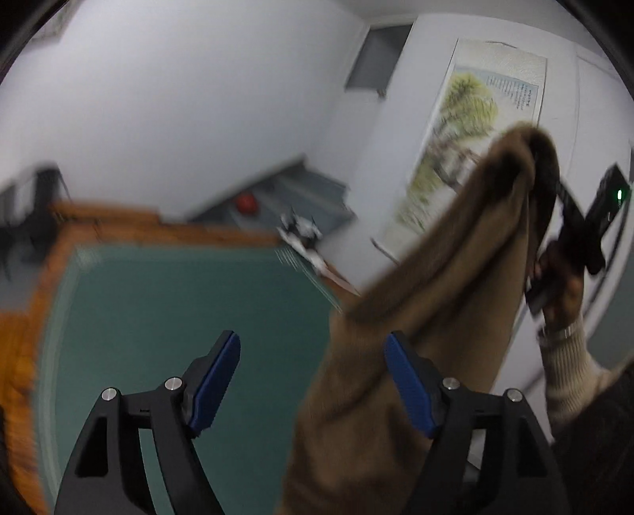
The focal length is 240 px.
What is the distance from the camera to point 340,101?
2.014 meters

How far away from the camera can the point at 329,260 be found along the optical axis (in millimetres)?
2003

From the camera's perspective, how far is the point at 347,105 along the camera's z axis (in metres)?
1.948

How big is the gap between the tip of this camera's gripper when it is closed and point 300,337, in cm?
41.9

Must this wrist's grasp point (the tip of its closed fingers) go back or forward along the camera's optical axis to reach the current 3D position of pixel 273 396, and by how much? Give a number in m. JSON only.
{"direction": "forward", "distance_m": 0.243}

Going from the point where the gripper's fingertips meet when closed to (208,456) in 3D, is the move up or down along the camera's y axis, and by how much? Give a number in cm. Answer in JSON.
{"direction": "down", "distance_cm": 22.1}

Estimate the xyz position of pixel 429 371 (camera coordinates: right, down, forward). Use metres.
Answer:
(0.045, 0.039, 0.080)

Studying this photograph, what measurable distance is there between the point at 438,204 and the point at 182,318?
1.469 m

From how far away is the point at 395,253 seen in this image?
159.3 cm

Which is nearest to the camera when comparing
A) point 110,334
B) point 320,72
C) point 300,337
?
point 110,334

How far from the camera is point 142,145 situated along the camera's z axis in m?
1.367

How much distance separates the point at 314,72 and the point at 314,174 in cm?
110.1

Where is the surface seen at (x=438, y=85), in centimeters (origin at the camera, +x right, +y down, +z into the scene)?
(90.9, -132.0, 119.1)

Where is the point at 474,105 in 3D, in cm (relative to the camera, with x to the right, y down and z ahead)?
(105.4, -106.3, 102.9)

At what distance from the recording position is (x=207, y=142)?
1701mm

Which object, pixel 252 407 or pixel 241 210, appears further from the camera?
pixel 241 210

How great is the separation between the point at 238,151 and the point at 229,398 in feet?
6.846

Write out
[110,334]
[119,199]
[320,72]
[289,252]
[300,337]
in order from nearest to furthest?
[110,334] < [300,337] < [289,252] < [119,199] < [320,72]

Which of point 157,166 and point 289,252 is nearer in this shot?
point 289,252

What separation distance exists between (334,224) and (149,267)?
144.2cm

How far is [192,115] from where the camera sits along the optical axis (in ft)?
4.872

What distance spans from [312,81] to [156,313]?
2427mm

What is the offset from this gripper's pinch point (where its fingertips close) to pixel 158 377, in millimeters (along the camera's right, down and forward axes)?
(-250, 142, 182)

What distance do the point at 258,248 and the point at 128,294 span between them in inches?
18.96

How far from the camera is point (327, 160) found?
2167 millimetres

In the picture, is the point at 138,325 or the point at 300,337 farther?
the point at 300,337

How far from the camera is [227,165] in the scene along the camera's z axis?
1.931 m
